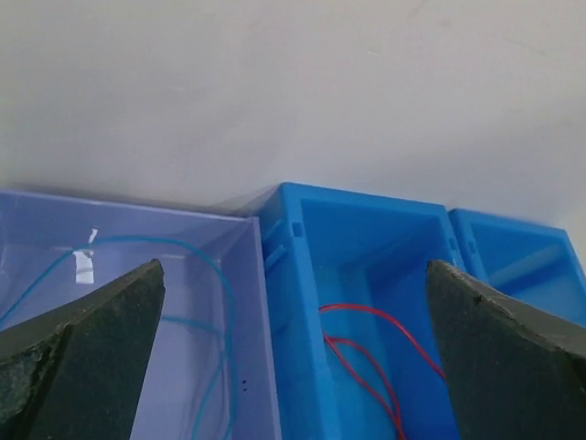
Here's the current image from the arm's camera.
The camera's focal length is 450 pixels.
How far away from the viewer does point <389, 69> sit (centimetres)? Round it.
23
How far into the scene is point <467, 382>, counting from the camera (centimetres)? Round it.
11
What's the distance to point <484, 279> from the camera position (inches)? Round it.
14
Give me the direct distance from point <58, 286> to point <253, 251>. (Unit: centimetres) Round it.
14
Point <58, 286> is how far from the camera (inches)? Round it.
12
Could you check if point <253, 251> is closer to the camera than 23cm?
no
